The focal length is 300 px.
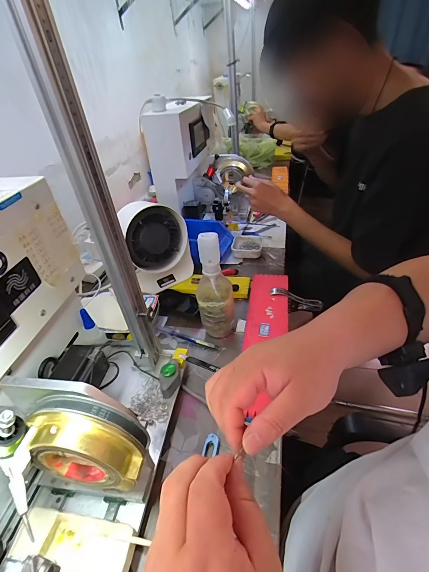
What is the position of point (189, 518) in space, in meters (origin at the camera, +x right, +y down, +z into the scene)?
(-0.014, 0.129, 0.165)

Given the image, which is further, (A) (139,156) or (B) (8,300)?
(A) (139,156)

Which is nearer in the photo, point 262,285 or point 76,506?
point 76,506

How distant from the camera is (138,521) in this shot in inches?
13.85

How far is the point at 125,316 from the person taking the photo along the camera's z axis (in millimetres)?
446

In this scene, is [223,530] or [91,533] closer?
[223,530]

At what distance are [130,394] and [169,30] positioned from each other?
1624 millimetres

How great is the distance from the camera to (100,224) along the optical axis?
357mm

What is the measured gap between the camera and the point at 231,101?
0.98 meters

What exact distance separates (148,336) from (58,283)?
159 mm

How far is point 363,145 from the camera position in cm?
76.1

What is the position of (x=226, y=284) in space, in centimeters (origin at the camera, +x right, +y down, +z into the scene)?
(2.3, -0.3, 55.9)

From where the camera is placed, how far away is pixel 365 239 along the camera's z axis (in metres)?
0.89

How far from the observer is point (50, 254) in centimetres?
38.6

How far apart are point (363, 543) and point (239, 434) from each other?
6.10 inches

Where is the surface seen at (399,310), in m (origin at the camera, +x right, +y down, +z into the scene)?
(0.184, 0.024, 0.295)

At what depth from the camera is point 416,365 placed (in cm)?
29.7

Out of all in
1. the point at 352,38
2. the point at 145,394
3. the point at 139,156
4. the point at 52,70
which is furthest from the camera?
the point at 139,156

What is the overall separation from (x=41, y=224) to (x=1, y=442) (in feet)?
0.79

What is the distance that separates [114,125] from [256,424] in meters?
1.17

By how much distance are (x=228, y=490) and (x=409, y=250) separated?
0.96m

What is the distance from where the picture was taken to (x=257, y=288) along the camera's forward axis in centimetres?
66.3

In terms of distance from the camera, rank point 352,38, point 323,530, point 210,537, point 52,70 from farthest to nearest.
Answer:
point 352,38, point 323,530, point 52,70, point 210,537
